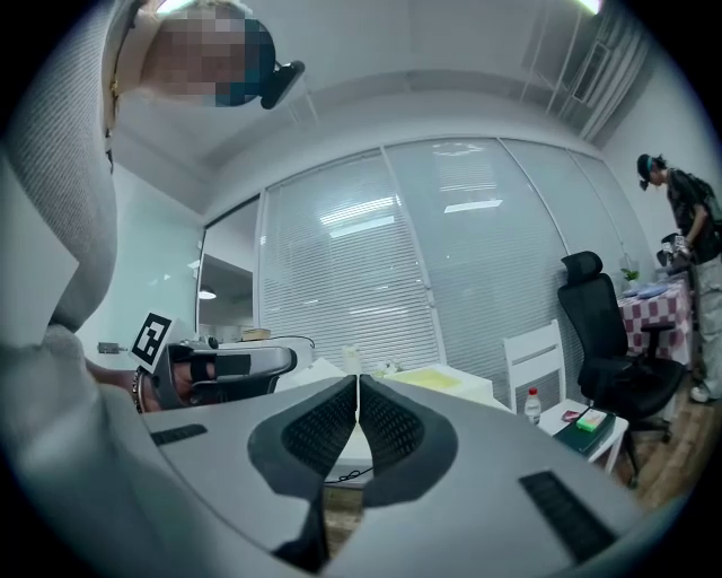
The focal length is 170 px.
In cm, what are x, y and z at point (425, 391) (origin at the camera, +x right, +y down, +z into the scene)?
(3.6, 5.5, 8.2)

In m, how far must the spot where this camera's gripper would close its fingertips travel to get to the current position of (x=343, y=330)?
0.83

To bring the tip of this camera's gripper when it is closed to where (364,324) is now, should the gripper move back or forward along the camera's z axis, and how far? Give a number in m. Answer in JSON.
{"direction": "forward", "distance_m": 0.796}

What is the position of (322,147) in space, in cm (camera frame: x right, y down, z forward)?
(-34.1, -126.3, 122.2)

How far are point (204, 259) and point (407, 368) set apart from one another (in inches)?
81.88

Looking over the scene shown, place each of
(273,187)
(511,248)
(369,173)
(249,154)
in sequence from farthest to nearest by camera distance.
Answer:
(249,154) → (273,187) → (369,173) → (511,248)

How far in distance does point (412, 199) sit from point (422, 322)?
0.76m

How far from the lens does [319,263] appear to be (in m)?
1.03

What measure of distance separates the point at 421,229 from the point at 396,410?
1022mm

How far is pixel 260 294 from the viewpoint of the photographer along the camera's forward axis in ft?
3.48

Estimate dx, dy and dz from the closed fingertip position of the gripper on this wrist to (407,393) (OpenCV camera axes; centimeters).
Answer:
(3.2, 0.1, -2.6)

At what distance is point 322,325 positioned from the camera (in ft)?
3.10

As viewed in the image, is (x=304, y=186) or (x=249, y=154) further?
(x=249, y=154)

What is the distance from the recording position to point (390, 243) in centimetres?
96.7

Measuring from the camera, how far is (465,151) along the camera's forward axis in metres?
0.99

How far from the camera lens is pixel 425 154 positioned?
1047 mm

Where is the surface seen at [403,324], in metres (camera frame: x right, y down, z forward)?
(0.221, 0.176, 0.864)

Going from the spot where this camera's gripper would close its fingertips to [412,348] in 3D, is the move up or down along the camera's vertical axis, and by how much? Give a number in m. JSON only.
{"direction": "down", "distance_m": 0.242}

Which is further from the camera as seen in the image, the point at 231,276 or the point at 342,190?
the point at 231,276

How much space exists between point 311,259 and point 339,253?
181 mm

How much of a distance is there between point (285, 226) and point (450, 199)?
1.15 m

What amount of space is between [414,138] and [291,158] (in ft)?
3.55

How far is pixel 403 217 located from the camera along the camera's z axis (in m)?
0.98

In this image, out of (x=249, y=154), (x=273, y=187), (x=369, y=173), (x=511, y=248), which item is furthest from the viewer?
(x=249, y=154)

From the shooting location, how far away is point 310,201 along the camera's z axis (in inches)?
45.40

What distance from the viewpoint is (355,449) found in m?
0.31

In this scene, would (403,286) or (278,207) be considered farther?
(278,207)
